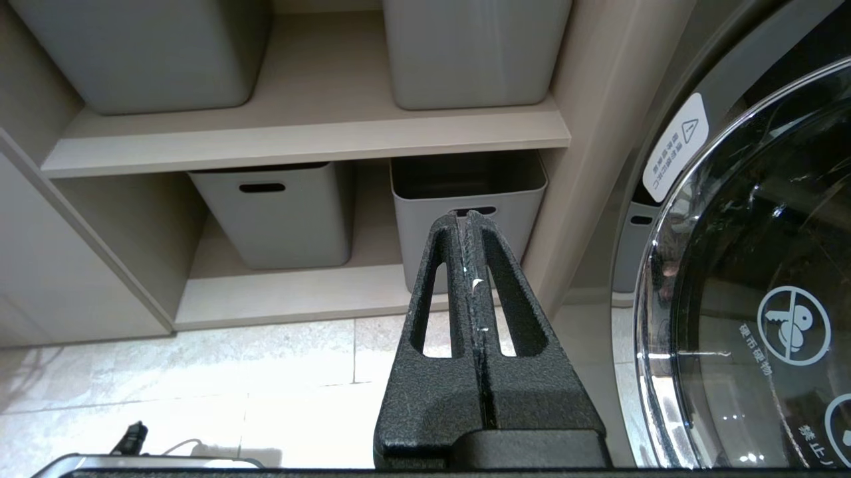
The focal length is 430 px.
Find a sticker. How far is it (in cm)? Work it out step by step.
Location: (687, 131)
Edges: (646, 188), (704, 108)
Size in the image = sqrt((704 - 646)^2 + (188 - 108)^2) = 99 px
Actual size ≈ 8.1 cm
Distance from the camera = focal length * actual size / size in the image = 430 * 8.1 / 99 = 35.2 cm
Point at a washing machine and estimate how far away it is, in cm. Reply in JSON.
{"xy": [731, 257], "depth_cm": 36.5}
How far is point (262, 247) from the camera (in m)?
0.86
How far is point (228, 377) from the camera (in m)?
0.82
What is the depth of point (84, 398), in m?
0.79
